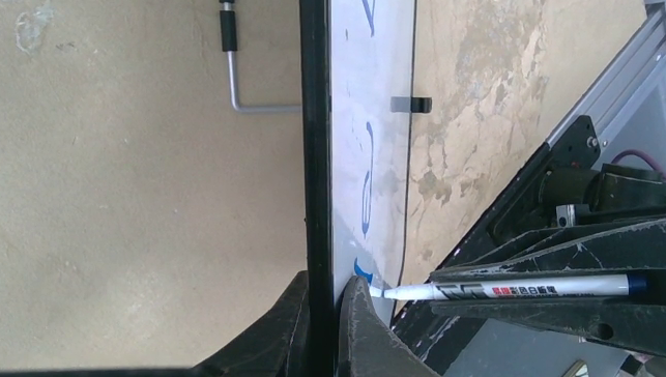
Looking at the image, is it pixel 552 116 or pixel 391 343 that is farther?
pixel 552 116

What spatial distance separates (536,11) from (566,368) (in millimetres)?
517

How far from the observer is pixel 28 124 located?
26.9 centimetres

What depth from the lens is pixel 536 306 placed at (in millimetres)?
208

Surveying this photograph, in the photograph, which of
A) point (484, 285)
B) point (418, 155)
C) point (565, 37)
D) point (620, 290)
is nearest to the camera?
point (620, 290)

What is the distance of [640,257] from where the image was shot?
0.603 ft

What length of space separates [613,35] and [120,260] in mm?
603

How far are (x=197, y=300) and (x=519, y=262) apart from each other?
0.240m

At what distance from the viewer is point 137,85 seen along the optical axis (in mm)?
293

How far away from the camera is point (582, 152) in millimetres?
548

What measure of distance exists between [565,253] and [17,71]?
12.19 inches

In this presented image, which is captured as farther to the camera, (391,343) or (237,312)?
(237,312)

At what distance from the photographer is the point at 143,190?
30.7 cm

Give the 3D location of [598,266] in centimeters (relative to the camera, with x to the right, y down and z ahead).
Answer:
(12.1, 3.6, 19.5)

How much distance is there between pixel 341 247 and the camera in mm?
120

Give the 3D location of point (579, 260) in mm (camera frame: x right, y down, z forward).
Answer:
(116, 34, 201)

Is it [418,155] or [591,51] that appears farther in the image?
[591,51]

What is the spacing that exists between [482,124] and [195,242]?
307 millimetres

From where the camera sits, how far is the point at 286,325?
9.6cm

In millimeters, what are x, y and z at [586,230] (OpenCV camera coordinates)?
(126, 21, 213)

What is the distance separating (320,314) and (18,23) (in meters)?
0.258

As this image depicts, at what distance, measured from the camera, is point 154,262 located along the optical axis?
321 mm

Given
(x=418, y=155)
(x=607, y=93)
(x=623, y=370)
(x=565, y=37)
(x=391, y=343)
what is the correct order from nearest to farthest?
1. (x=391, y=343)
2. (x=418, y=155)
3. (x=565, y=37)
4. (x=607, y=93)
5. (x=623, y=370)
